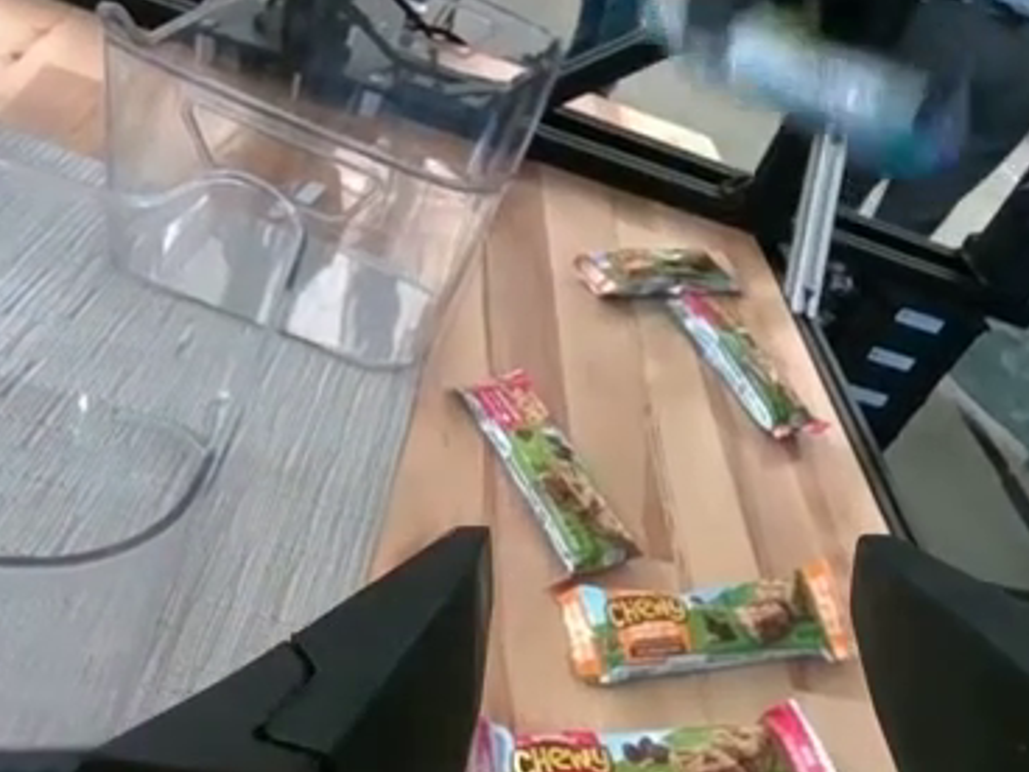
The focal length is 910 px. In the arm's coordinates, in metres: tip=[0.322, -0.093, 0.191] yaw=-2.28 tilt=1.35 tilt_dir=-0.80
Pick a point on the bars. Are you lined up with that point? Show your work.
Bars: pixel (658, 622)
Spot straight below the gripper: below the image
Error right in the image ≈ 0.078 m
Error up in the image ≈ 0.170 m
Image right, in the arm's axes = (cos(yaw), sin(yaw)) = (cos(-2.28), sin(-2.28)) = (-0.651, -0.759)
Image up, in the arm's axes = (-sin(yaw), cos(yaw)) = (0.759, -0.651)
Move = error right × image right + error up × image up = 0.078 × (-0.651, -0.759) + 0.170 × (0.759, -0.651) = (0.078, -0.170) m
New position = tip + move = (0.322, -0.093) + (0.078, -0.170) = (0.400, -0.263) m
Length of the move = √(0.078² + (-0.170)²) = 0.187 m
Lined up (within 0.02 m)? 0.187 ≥ 0.02, so no
